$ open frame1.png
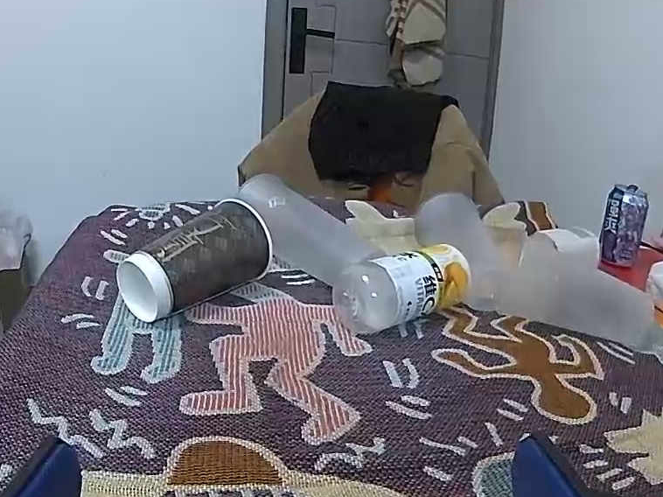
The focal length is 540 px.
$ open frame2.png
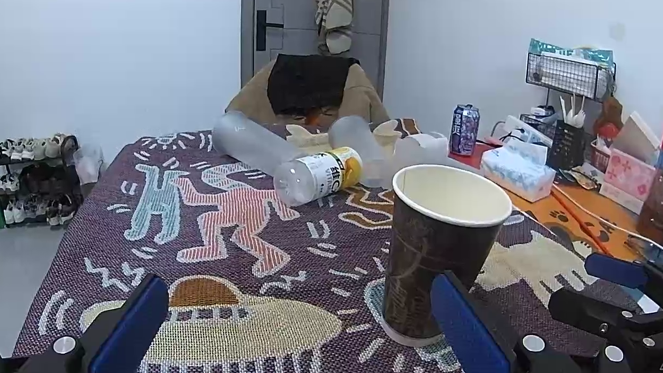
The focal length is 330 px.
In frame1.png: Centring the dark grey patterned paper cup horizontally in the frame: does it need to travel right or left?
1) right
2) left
1)
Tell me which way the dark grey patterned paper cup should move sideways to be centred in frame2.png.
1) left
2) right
1)
